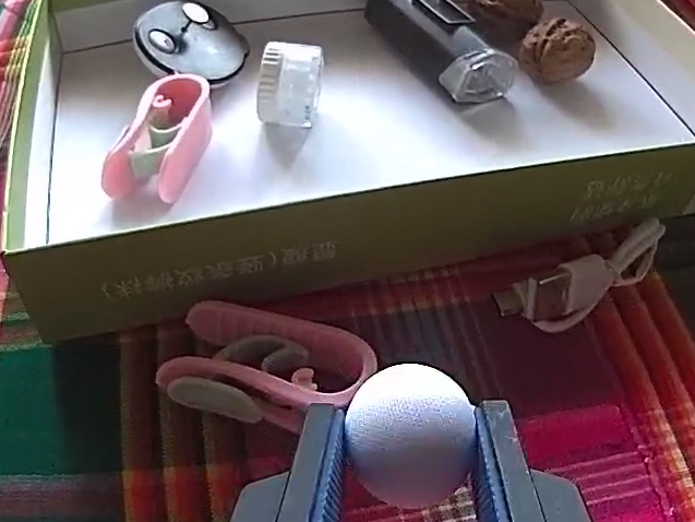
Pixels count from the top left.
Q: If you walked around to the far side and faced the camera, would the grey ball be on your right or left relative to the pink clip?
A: Left
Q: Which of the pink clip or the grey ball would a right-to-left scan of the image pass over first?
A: The grey ball
